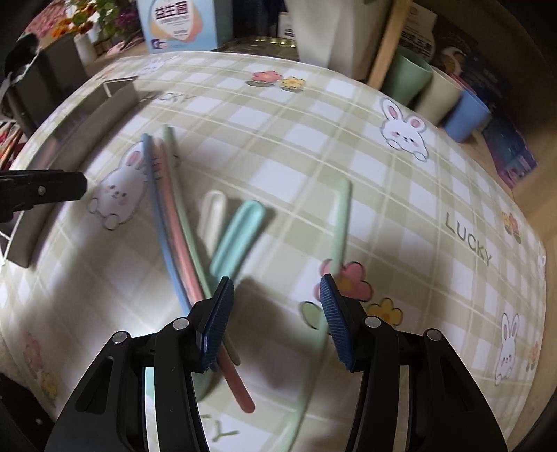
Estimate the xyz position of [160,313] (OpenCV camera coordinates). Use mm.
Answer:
(-76, 55, 121)

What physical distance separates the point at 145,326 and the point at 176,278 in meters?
0.042

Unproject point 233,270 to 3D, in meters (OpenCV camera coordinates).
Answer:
(-0.027, 0.026, 0.137)

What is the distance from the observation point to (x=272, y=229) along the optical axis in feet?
0.496

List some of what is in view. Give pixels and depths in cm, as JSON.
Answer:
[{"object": "lone green chopstick", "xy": [339, 222], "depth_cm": 15.7}, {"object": "white spoon handle", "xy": [212, 216], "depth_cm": 15.2}, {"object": "teal spoon handle", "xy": [236, 236], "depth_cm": 14.6}]

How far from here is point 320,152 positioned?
0.608ft

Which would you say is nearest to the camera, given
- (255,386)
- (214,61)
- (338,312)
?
(338,312)

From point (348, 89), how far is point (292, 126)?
12.0cm

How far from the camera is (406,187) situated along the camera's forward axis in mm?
178

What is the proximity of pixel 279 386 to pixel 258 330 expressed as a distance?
40mm

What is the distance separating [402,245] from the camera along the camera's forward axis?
0.502ft

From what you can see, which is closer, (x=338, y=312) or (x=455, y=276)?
(x=338, y=312)

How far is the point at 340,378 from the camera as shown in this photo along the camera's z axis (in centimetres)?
11.1

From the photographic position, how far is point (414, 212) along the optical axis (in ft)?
0.549

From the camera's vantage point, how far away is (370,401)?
0.040 meters

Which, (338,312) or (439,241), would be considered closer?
(338,312)

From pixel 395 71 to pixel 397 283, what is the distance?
0.984 feet

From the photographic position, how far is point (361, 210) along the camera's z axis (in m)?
0.163
